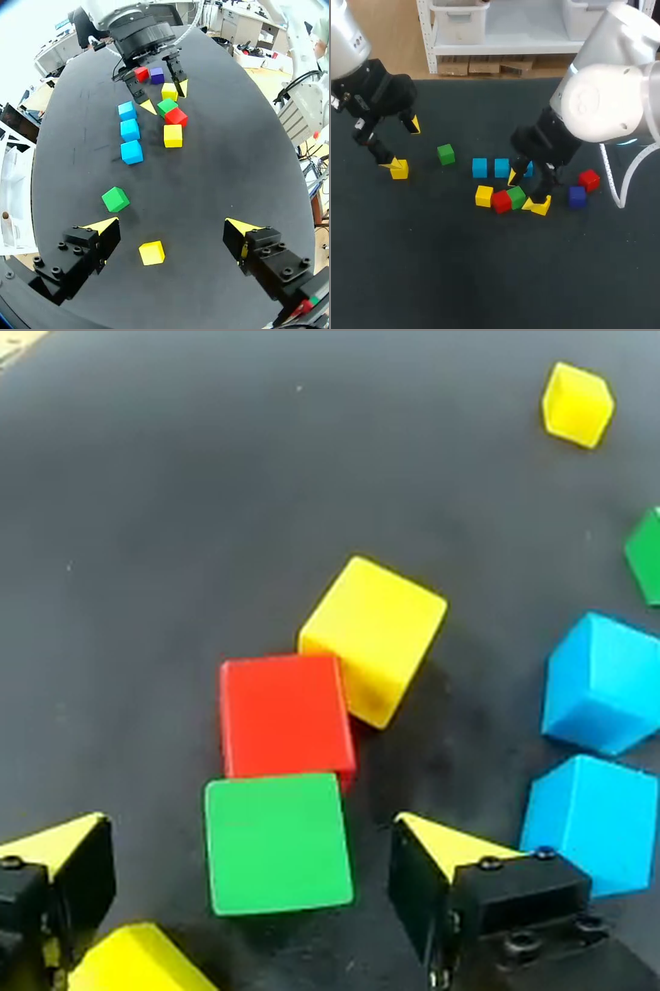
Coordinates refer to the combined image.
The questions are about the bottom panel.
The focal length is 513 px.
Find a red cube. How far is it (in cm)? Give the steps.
Pixel: (286, 716)
Endpoints: (221, 717), (349, 717)
Size in pixels = 349 - 221 = 128 px
True size: about 3.0 cm
Distance from the camera = focal length * true size / size in pixels = 513 * 3.0 / 128 = 12.0 cm
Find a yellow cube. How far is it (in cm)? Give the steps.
Pixel: (373, 636)
Endpoints: (315, 612), (420, 668)
Size in pixels = sqrt((420 - 315)^2 + (668 - 612)^2) = 119 px
True size: about 3.1 cm
Distance from the camera = focal length * true size / size in pixels = 513 * 3.1 / 119 = 13.4 cm
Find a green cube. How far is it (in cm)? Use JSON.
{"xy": [276, 840], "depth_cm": 10.4}
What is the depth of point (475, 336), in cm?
28.1
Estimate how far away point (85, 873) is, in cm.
8.9
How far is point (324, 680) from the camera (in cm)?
12.4
